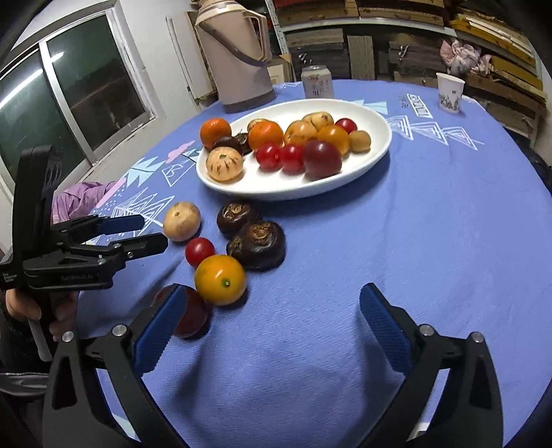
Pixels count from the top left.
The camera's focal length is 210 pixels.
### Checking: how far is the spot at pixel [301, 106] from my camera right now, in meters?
Approximately 0.33 m.

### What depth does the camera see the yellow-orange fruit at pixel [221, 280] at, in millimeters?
Approximately 132 mm.

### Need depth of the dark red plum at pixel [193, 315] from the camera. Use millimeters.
Approximately 126 mm.

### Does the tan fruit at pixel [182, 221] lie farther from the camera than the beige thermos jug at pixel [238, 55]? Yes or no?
No.

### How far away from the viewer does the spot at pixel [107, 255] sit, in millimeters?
Approximately 118 mm.

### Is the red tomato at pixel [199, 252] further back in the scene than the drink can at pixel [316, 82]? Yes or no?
No.

